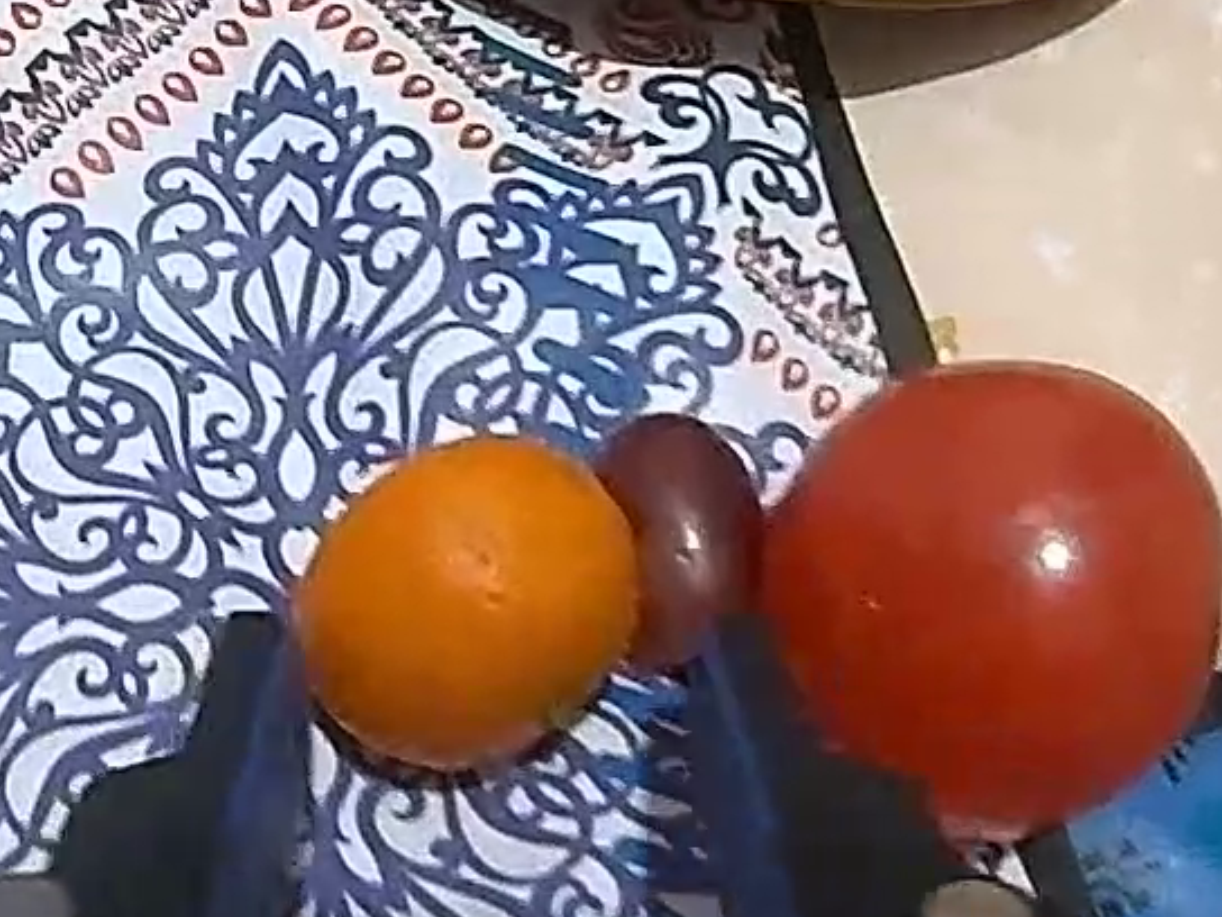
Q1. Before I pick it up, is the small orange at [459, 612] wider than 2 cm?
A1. Yes.

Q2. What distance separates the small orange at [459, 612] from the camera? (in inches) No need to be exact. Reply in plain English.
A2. The small orange at [459, 612] lies at roughly 5 in from the camera.

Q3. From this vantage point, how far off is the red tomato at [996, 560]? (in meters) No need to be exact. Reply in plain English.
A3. Relative to the camera, the red tomato at [996, 560] sits at a depth of 0.12 m.

